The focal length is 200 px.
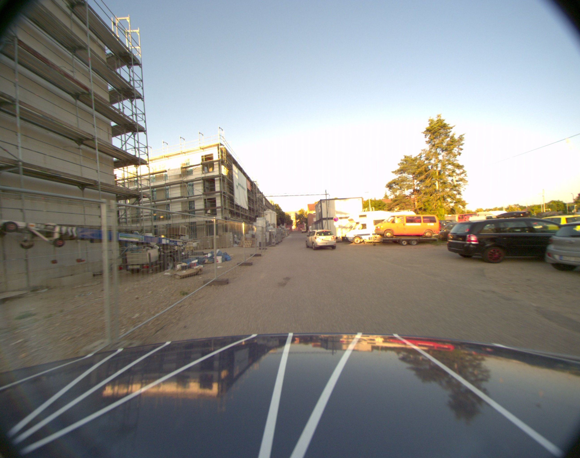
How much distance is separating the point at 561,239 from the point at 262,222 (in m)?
20.2

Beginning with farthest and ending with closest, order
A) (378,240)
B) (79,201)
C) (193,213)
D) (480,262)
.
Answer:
(193,213) > (378,240) > (79,201) > (480,262)

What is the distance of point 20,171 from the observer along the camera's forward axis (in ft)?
21.4

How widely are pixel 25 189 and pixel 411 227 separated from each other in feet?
68.5

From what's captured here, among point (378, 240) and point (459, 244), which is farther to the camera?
point (378, 240)

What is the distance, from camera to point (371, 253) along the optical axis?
1307 centimetres

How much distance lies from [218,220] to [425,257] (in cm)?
2668

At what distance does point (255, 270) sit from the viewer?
8.78 m

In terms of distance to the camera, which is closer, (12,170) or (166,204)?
(12,170)

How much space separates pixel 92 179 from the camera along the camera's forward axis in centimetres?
1003

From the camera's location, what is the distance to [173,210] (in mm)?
29980

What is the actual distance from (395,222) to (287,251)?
29.7 feet

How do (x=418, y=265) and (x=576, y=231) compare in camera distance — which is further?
(x=418, y=265)

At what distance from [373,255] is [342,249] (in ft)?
13.8

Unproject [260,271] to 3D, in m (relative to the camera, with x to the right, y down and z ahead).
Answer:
(-1.27, 1.68, 8.46)

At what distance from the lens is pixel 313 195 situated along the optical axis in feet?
91.5

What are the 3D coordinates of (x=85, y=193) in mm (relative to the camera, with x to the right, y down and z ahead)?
(-9772, -1779, 9665)

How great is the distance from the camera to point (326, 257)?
39.2 feet

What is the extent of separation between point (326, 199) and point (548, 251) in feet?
73.0

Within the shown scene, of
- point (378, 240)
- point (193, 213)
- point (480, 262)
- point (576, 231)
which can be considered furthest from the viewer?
point (193, 213)

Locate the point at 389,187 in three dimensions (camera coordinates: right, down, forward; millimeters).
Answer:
(23257, -10445, 48158)

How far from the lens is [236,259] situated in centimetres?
1240

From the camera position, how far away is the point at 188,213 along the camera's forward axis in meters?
28.3
